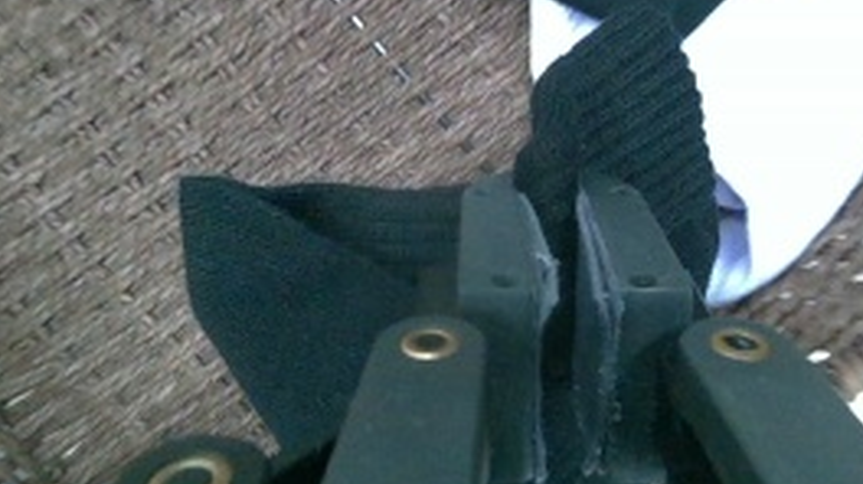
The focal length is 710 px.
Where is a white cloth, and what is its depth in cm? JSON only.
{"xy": [815, 76], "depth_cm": 22.9}
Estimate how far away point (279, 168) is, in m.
0.25
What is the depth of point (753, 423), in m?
0.06
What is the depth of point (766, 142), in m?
0.23
